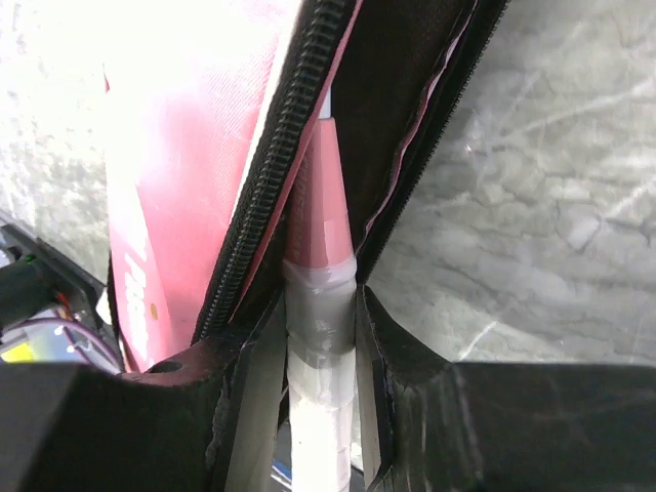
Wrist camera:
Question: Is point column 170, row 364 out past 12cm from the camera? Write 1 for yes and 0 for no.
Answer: 0

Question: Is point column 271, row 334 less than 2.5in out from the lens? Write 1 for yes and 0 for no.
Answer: 0

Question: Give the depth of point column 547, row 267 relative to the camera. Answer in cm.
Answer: around 13.1cm

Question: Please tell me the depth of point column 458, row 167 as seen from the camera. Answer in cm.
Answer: around 13.5cm

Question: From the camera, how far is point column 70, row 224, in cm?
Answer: around 37.2cm

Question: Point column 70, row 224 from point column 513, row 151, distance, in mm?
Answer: around 392mm

